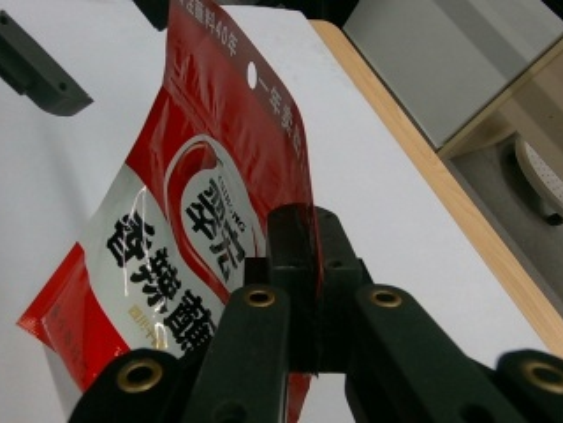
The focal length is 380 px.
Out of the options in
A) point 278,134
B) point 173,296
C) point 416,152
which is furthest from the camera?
point 416,152

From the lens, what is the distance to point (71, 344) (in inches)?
8.34

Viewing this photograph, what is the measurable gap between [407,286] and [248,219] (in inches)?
10.69

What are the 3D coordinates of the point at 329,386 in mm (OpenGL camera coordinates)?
(36, -131, -287)

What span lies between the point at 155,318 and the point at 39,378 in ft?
0.311

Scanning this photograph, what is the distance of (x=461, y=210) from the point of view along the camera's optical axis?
1.633ft

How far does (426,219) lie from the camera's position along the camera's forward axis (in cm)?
43.2

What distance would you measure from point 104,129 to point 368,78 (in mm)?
399

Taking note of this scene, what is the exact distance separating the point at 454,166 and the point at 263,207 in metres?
1.699

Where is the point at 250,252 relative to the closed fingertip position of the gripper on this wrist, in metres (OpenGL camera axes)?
(-0.015, -0.009, -0.030)

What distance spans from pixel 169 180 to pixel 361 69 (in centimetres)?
47.7

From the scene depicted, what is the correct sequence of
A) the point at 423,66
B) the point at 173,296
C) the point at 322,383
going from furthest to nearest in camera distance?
the point at 423,66 > the point at 322,383 > the point at 173,296

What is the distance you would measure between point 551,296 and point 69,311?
5.494 feet

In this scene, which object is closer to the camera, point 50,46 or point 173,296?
point 173,296

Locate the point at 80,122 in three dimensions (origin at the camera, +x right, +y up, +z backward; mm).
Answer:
(-174, 77, -321)

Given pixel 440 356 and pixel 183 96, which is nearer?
pixel 440 356

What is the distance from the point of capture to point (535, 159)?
1.689 metres

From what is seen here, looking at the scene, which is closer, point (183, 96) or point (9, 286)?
point (183, 96)

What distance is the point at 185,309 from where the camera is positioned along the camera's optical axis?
7.17 inches

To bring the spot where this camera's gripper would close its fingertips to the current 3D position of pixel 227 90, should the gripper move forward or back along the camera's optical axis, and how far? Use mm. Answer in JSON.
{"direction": "forward", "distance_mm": 24}

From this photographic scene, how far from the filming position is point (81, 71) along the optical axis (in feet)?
1.149

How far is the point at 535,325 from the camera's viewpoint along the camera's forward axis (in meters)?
0.442

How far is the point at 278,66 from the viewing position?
0.478 m

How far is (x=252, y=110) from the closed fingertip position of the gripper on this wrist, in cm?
4.3

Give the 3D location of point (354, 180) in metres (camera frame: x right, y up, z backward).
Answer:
(0.079, 0.033, -0.419)

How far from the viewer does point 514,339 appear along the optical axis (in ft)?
1.274

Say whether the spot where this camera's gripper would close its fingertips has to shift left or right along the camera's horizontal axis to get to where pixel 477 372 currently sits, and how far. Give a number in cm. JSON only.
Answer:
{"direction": "right", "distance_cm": 2.3}
